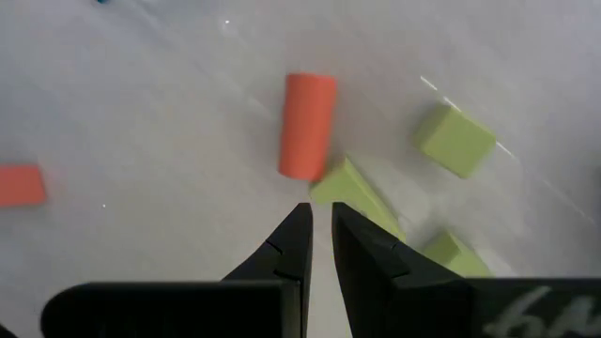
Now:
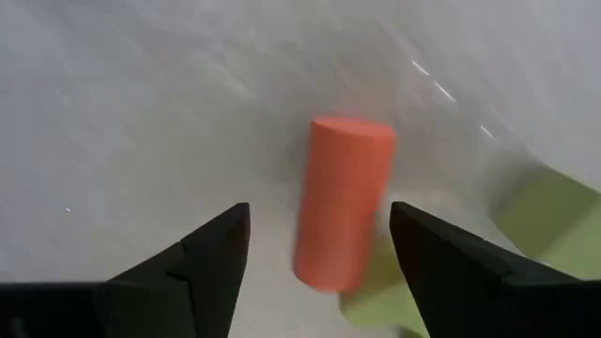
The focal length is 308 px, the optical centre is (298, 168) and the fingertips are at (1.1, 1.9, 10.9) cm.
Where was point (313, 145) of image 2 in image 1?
[287, 90]
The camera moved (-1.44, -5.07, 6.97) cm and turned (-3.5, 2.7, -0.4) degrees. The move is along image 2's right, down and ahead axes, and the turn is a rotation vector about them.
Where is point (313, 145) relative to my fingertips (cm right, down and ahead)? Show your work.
In image 1: (287, 90)
Lens distortion: small
Without the rotation = (287, 90) rotated by (3.5, -2.7, 0.4) degrees = (273, 69)
Shift in y = 69 - 145 = -76 px
Pixels from centre = 69 - 168 = -99 px
Depth = (focal length × move down - pixels from centre × move ahead) / shift = (308 × (-5.07) - (-99) × 6.97) / (-76) = (-1561.56 - (-690.03)) / (-76) = -871.53 / (-76) = 11.5 cm
Right of the camera = (x - centre x) × depth / focal length = (313 - 298) × 11.5 / 308 = 0.6 cm
Down from the camera = (y - centre y) × depth / focal length = (145 - 168) × 11.5 / 308 = -0.9 cm
From the fingertips = (right, down, depth) - fingertips = (0.6, -0.9, 11.5) - (1.1, 1.9, 10.9) = (-0.5, -2.8, 0.6) cm
Is that point where the fingertips would close? no
